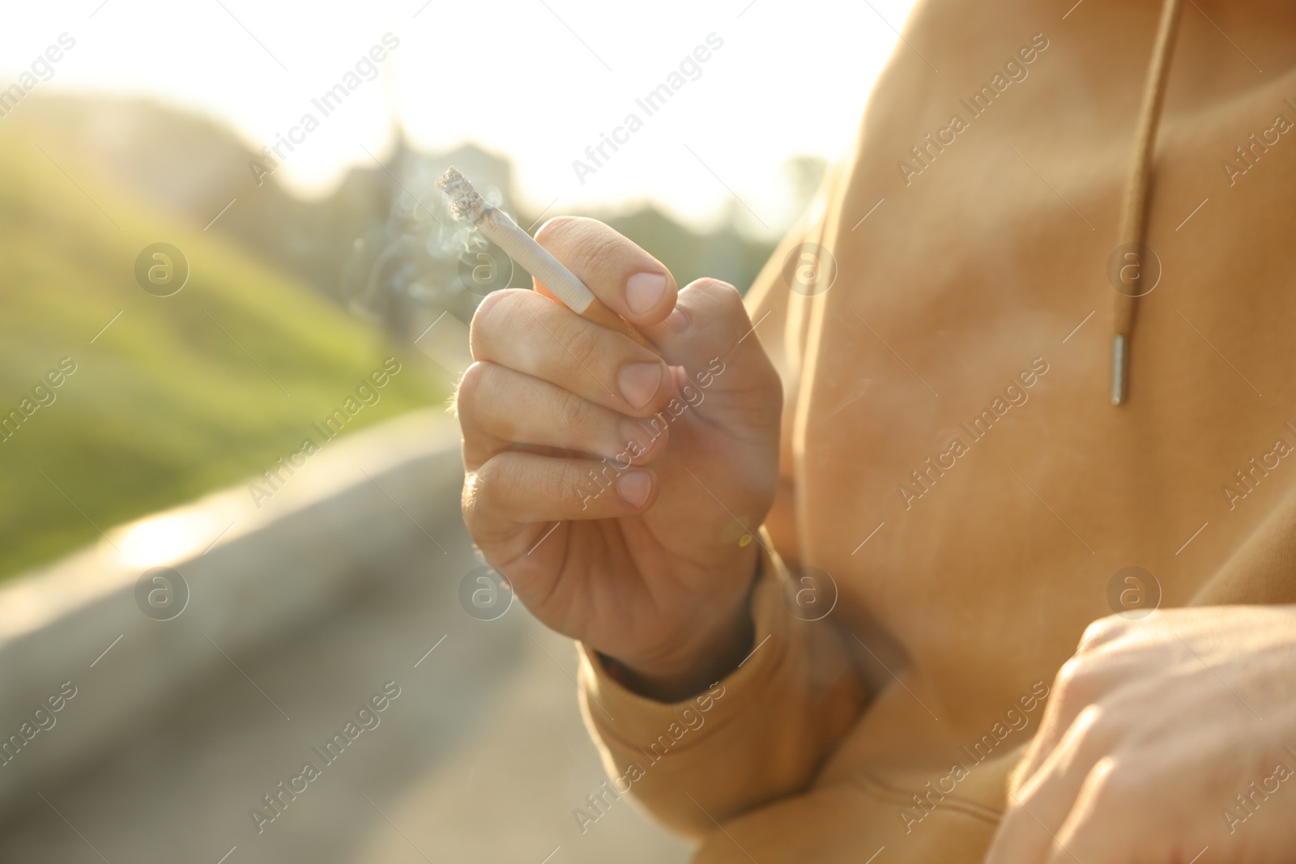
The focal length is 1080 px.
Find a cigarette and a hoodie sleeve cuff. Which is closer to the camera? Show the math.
Cigarette: pixel (530, 254), depth: about 31.2 cm
Hoodie sleeve cuff: pixel (697, 710), depth: about 38.7 cm
Depths: 31.2 < 38.7
Answer: cigarette
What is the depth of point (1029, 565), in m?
0.342
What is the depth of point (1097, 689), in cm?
23.6
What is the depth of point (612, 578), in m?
0.393
